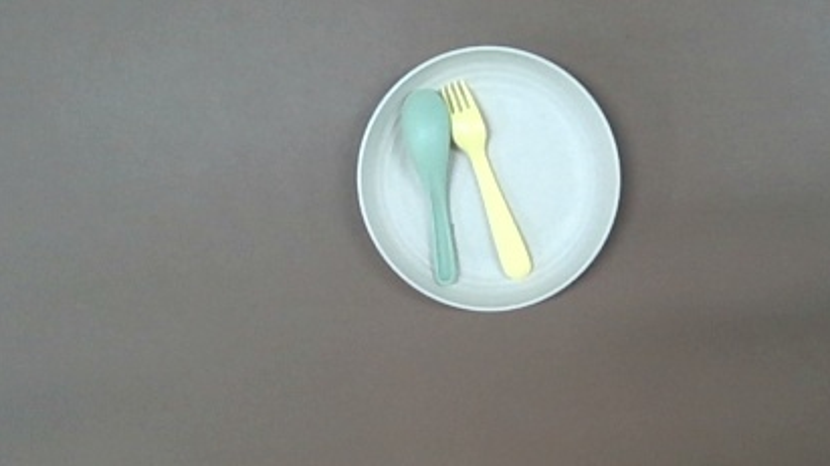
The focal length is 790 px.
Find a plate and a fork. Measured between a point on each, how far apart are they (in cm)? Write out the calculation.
Plate: at (550, 146), depth ≈ 60.8 cm
Fork: at (469, 136), depth ≈ 59.6 cm
Gap across the image ≈ 6.2 cm
Depth gap = 60.8 - 59.6 = 1.2 cm
Total distance = sqrt(gap across the image^2 + depth gap^2) = sqrt(6.2^2 + 1.2^2) = 6.3 cm
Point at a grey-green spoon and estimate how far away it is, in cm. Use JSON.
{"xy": [425, 118], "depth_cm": 58.3}
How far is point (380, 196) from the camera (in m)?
0.61
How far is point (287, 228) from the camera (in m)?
0.62
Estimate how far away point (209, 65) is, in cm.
60.0
